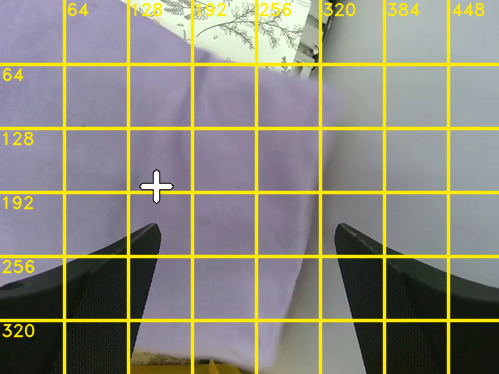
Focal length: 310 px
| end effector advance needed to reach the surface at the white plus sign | 7 centimetres |
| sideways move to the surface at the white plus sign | left by 7 centimetres |
